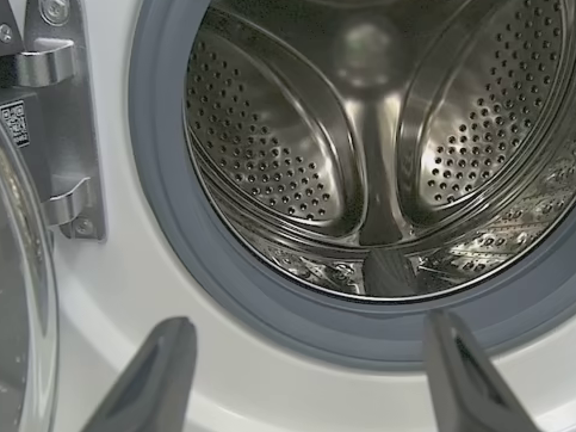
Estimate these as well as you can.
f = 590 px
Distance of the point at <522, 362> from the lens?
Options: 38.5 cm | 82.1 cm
38.5 cm
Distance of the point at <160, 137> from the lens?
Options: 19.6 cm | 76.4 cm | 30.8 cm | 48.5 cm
30.8 cm
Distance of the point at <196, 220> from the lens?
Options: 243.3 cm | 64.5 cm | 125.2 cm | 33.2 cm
33.2 cm
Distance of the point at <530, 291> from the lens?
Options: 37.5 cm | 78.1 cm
37.5 cm
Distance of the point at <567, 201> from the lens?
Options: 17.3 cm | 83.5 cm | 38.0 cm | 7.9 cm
38.0 cm
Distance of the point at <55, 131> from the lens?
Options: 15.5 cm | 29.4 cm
29.4 cm
